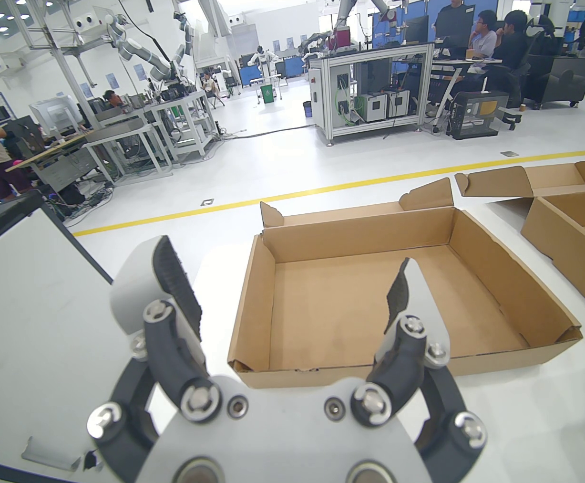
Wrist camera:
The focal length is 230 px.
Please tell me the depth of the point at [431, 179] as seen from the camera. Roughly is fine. about 6ft
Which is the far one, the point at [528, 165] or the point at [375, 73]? the point at [375, 73]
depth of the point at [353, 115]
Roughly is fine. about 9ft
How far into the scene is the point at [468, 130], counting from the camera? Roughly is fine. about 8ft
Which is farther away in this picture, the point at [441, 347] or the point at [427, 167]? the point at [427, 167]
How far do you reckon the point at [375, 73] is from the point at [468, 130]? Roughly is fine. about 4ft
